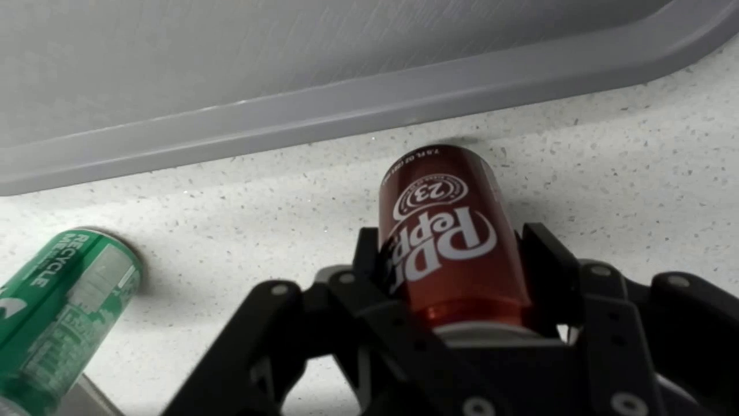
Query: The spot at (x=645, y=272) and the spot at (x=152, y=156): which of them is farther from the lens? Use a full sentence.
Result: Depth comparison of the spot at (x=645, y=272) and the spot at (x=152, y=156): the farther is the spot at (x=645, y=272).
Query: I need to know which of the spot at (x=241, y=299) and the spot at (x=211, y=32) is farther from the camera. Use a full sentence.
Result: In this photo, of the spot at (x=241, y=299) and the spot at (x=211, y=32), the more distant one is the spot at (x=241, y=299).
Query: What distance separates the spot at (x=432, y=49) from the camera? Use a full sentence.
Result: From the viewpoint of this photo, the spot at (x=432, y=49) is 18.3 cm away.
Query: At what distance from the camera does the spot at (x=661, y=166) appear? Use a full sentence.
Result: From the viewpoint of this photo, the spot at (x=661, y=166) is 21.4 cm away.
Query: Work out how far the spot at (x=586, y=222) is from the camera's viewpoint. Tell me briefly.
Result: The spot at (x=586, y=222) is at a depth of 23.7 cm.
